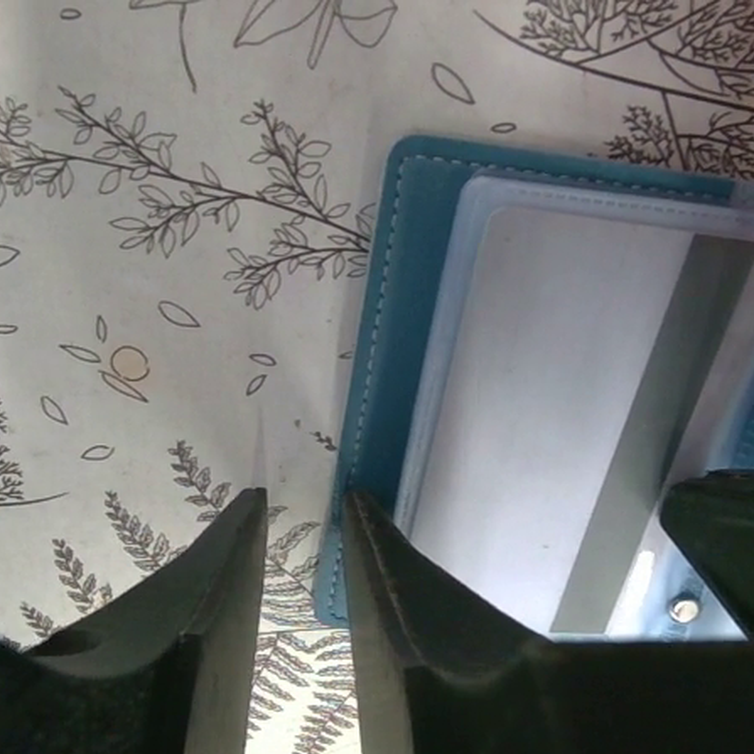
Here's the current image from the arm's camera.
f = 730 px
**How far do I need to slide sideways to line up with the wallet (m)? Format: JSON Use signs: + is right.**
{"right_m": 0.061}

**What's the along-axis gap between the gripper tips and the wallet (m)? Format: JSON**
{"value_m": 0.014}

